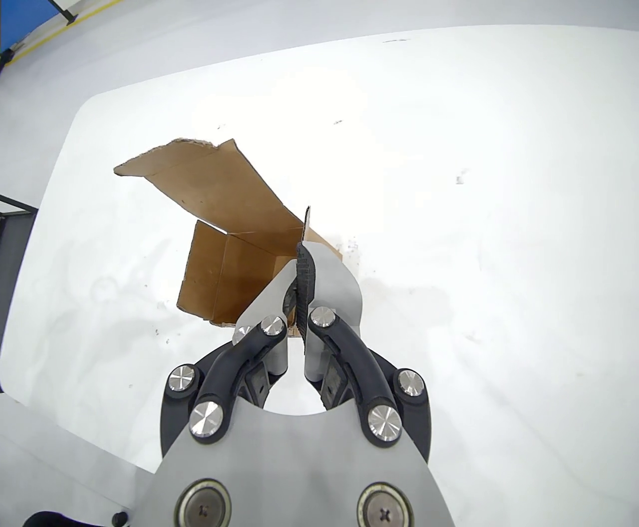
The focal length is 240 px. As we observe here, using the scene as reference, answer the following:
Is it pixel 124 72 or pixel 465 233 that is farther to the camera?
pixel 124 72

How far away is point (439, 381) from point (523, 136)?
0.890ft

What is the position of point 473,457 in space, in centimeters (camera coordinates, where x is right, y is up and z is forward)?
(13.9, -17.1, 19.3)

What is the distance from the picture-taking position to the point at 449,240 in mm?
238

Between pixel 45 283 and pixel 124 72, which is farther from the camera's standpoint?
pixel 124 72

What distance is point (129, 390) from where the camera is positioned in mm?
283

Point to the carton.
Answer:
(220, 234)

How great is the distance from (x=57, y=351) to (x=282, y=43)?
161.9cm

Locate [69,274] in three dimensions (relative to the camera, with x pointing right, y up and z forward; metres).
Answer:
(-0.370, -0.024, 0.349)

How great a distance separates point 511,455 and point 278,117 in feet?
1.45

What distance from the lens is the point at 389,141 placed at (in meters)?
0.28

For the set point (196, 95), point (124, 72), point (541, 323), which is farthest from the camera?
point (124, 72)

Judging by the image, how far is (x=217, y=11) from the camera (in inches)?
56.94

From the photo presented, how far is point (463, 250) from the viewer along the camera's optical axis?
0.764 feet

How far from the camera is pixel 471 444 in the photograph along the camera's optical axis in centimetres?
19.6

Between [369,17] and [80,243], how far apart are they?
1.58 m

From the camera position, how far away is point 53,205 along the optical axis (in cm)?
39.5

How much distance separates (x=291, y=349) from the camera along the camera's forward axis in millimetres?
251
